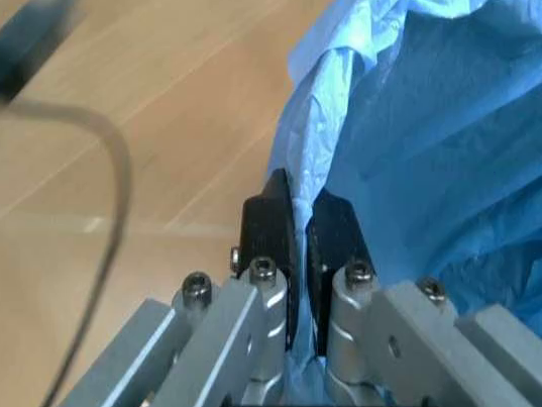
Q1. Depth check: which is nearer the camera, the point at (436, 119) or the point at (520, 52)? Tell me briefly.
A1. That would be the point at (520, 52).

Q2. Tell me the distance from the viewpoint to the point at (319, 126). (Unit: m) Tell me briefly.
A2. 0.106 m or so.

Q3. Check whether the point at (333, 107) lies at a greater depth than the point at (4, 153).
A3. No.

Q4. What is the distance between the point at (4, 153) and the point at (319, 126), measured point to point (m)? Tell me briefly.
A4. Straight line: 0.490 m.

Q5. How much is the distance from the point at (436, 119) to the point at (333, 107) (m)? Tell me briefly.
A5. Straight line: 0.113 m.

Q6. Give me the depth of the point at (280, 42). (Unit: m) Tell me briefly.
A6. Somewhere near 0.598 m.

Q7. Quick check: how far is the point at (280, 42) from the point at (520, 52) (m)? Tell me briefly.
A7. It comes to 0.485 m.

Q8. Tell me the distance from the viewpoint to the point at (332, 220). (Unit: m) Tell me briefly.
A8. About 0.108 m.

